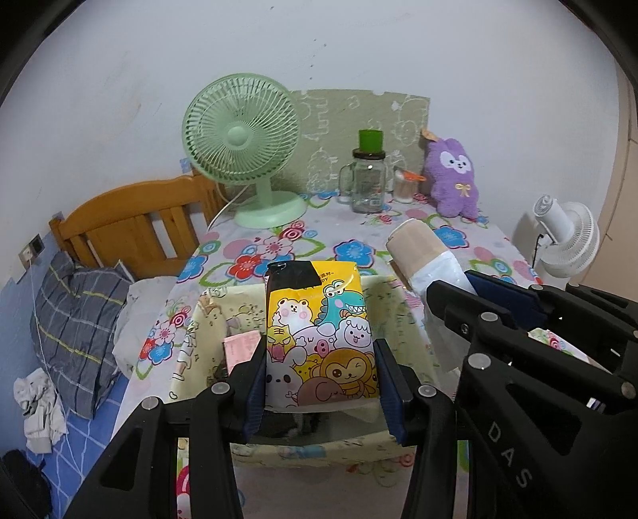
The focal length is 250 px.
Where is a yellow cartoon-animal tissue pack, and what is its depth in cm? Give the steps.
Position in the image: (319, 335)
Endpoints: (267, 338), (371, 338)
Span in the image = 371 - 267 = 104 px
Real span ≈ 4.7 cm
Depth = focal length · real span / span in the image = 250 · 4.7 / 104 = 11.3 cm
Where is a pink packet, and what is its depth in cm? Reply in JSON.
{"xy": [239, 347], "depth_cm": 22.4}
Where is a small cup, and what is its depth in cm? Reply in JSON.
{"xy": [405, 186], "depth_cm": 55.6}
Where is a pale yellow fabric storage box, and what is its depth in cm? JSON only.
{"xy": [207, 339], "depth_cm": 21.2}
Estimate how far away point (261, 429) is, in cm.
17.9
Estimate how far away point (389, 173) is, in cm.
61.7
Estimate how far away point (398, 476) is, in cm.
16.9
